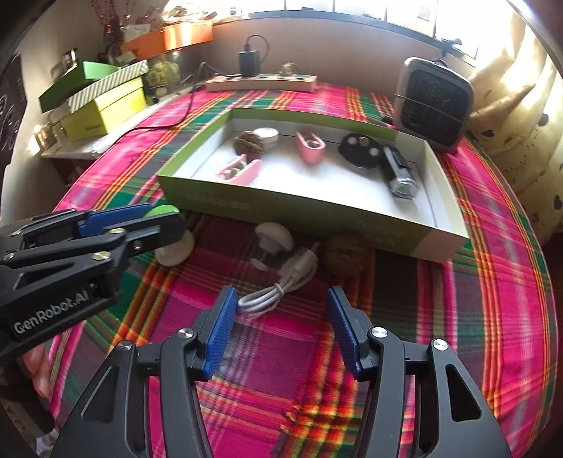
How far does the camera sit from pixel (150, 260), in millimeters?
145 millimeters
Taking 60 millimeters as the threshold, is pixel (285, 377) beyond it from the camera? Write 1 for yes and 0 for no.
1
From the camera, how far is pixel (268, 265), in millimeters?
143 millimeters
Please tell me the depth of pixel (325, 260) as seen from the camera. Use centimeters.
12.9 centimeters
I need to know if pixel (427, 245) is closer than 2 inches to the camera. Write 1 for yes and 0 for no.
0
